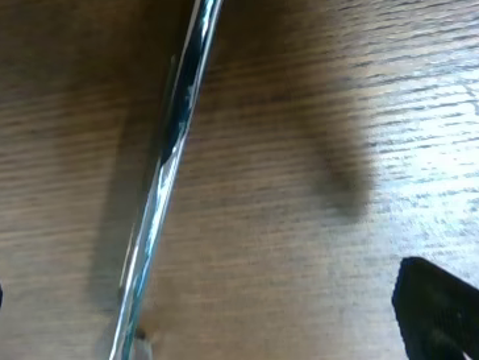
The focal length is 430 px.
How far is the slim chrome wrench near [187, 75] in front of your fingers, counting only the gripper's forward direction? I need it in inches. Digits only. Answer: 0.7
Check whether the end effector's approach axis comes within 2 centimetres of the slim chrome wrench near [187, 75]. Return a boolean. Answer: false
